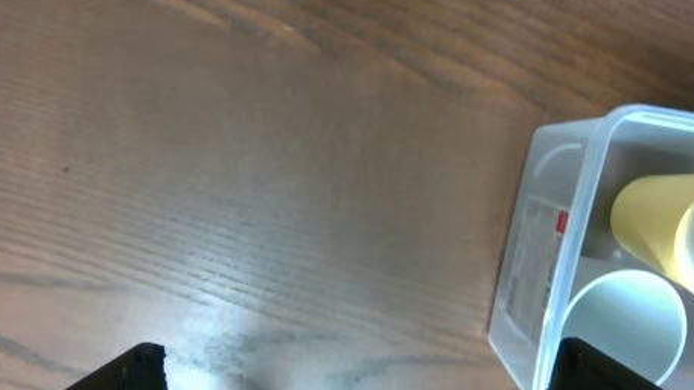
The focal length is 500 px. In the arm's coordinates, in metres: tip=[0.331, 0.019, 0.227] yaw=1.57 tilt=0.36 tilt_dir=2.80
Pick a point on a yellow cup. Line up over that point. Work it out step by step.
Yellow cup: at (658, 203)
Where the gripper would land: (302, 200)
Error right in the picture ≈ 0.209 m
Error up in the picture ≈ 0.006 m
Picture right, in the arm's axes = (cos(yaw), sin(yaw)) = (cos(1.57), sin(1.57)) = (0.001, 1.000)
Picture up, in the arm's axes = (-sin(yaw), cos(yaw)) = (-1.000, 0.001)
Move = error right × picture right + error up × picture up = 0.209 × (0.001, 1.000) + 0.006 × (-1.000, 0.001) = (-0.006, 0.209) m
Target = tip + move = (0.331, 0.019) + (-0.006, 0.209) = (0.325, 0.228) m
Distance to move = √((-0.006)² + 0.209²) = 0.209 m
Lined up before the move (within 0.02 m)? 0.209 ≥ 0.02, so no
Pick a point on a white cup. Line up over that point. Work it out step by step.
White cup: at (624, 313)
Where the gripper would land: (302, 200)
Error right in the picture ≈ 0.181 m
Error up in the picture ≈ -0.055 m
Picture right, in the arm's axes = (cos(yaw), sin(yaw)) = (cos(1.57), sin(1.57)) = (0.001, 1.000)
Picture up, in the arm's axes = (-sin(yaw), cos(yaw)) = (-1.000, 0.001)
Move = error right × picture right + error up × picture up = 0.181 × (0.001, 1.000) + (-0.055) × (-1.000, 0.001) = (0.055, 0.181) m
Target = tip + move = (0.331, 0.019) + (0.055, 0.181) = (0.386, 0.200) m
Distance to move = √(0.055² + 0.181²) = 0.189 m
Lined up before the move (within 0.02 m)? 0.189 ≥ 0.02, so no
